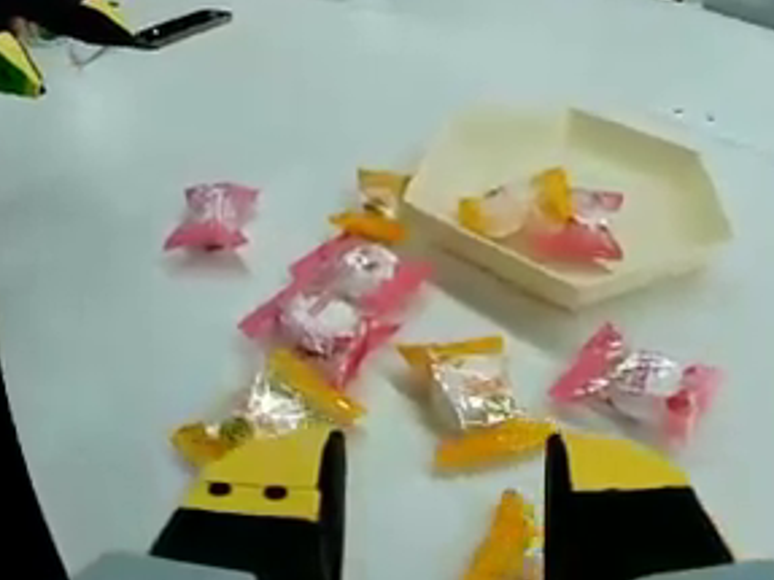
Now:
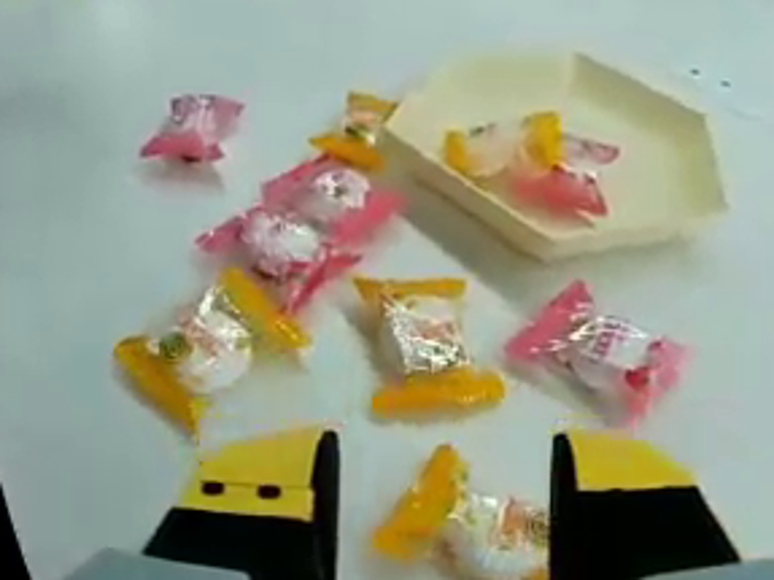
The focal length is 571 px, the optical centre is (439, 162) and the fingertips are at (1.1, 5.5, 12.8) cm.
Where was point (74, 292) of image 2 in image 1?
[119, 386]
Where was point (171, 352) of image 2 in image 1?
[232, 434]
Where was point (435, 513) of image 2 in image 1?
[511, 553]
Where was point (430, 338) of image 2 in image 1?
[481, 394]
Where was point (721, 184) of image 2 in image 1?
[724, 216]
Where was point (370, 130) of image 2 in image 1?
[388, 205]
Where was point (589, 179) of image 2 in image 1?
[601, 227]
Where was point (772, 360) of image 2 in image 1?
out of view
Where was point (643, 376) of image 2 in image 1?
[683, 400]
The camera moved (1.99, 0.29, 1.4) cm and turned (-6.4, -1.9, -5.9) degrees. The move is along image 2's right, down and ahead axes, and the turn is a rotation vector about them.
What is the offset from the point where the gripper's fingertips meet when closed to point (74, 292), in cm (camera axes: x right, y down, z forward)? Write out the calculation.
In image 1: (119, 386)
Lens distortion: too large to triangulate
Depth by eye: about 22.8 cm
Right of the camera: about -17.6 cm
Down from the camera: about 6.3 cm
Offset = (right, down, depth) - fingertips = (-17.6, 6.3, 22.8) - (1.1, 5.5, 12.8) = (-18.7, 0.8, 10.0) cm
Between the fingers? no
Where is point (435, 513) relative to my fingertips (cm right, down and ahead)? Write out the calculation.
In image 1: (511, 553)
Lens distortion: too large to triangulate
Depth by eye: about 15.5 cm
Right of the camera: about -0.1 cm
Down from the camera: about 11.1 cm
Offset = (right, down, depth) - fingertips = (-0.1, 11.1, 15.5) - (1.1, 5.5, 12.8) = (-1.2, 5.6, 2.7) cm
Between the fingers? no
